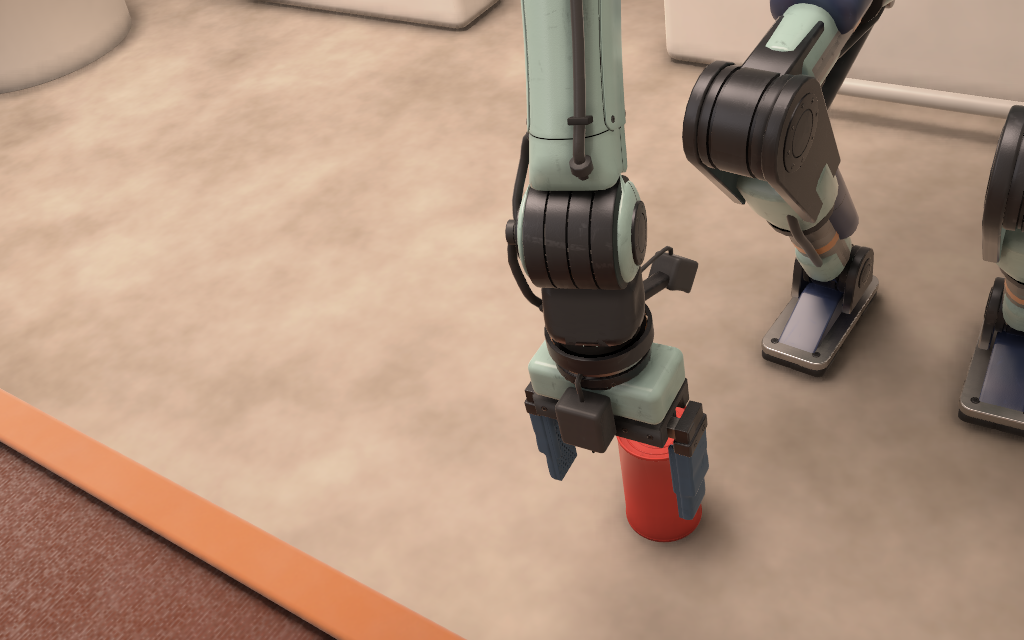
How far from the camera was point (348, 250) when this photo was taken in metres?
1.30

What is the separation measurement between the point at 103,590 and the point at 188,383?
0.34 m

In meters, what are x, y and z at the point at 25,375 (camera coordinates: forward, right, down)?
(1.211, -0.621, 0.071)

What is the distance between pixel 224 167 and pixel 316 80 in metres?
0.28

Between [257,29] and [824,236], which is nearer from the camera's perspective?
[824,236]

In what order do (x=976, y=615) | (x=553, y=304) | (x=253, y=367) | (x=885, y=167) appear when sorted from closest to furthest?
(x=553, y=304) → (x=976, y=615) → (x=253, y=367) → (x=885, y=167)

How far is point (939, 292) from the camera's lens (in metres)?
1.06

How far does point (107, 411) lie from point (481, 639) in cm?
57.4

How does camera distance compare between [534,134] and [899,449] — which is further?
[899,449]

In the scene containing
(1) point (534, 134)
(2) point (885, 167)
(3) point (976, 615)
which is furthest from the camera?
(2) point (885, 167)

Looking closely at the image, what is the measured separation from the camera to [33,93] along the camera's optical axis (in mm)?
1872

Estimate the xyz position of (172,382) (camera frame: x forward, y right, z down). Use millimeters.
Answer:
(1156, -413, 76)

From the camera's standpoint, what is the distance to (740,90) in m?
0.69

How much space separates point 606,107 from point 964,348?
658 mm

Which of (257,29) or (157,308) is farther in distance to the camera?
(257,29)

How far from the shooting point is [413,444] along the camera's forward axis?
101.8 centimetres

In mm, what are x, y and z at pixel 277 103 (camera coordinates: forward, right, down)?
(1671, -413, -381)

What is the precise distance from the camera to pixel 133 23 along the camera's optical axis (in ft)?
6.79

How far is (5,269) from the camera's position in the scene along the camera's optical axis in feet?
4.62

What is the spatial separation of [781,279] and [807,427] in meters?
0.23

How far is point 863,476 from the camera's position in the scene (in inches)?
35.33

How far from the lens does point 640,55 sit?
1592mm

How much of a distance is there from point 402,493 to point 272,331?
0.34 metres
